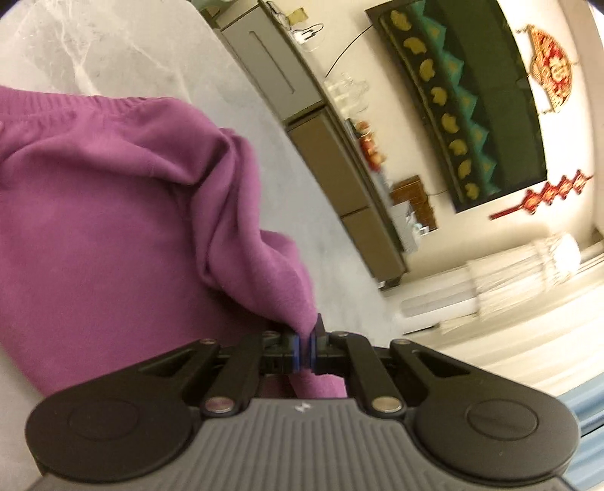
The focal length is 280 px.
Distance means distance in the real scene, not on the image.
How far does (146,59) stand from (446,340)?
2286 mm

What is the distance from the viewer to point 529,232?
1.769 metres

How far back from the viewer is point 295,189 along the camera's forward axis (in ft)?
1.615

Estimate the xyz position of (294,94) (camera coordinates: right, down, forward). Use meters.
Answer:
(-0.049, -0.777, 1.198)

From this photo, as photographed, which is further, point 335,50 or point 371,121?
point 371,121

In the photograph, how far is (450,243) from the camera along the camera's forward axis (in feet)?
6.558

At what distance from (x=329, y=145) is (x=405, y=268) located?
36.51 inches

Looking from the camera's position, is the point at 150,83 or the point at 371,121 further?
the point at 371,121

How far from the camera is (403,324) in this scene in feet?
6.636

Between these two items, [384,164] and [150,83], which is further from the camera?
[384,164]

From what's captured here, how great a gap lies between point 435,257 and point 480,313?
59.2 cm

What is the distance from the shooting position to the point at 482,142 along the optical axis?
4.524 ft

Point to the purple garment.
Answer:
(113, 212)

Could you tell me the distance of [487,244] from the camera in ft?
6.334

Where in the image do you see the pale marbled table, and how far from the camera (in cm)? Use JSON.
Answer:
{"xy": [113, 49], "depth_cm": 19.7}

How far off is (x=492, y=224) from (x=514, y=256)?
314 millimetres

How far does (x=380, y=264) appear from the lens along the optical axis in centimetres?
173.7

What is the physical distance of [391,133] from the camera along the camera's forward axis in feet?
5.161

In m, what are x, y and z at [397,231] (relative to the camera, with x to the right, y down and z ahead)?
(0.536, -0.151, 1.587)
